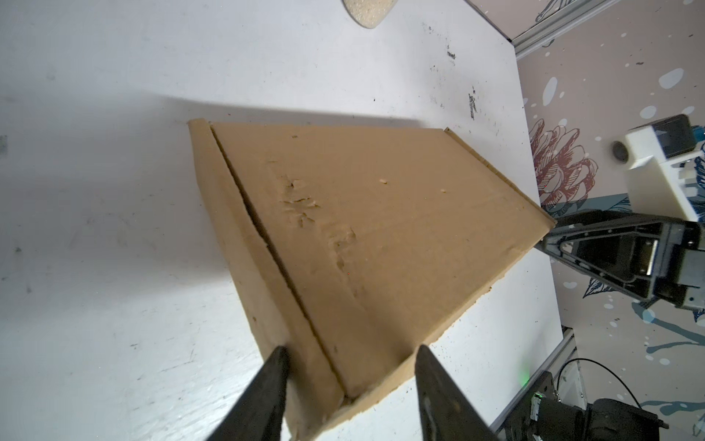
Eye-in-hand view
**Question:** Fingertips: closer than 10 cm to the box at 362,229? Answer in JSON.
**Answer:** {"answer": true}

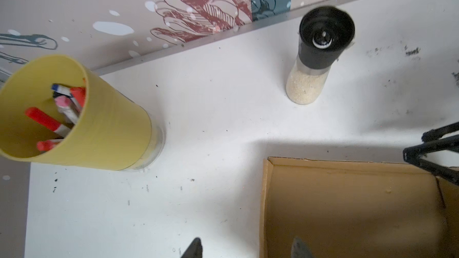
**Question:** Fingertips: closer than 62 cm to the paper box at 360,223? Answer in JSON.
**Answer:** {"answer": true}

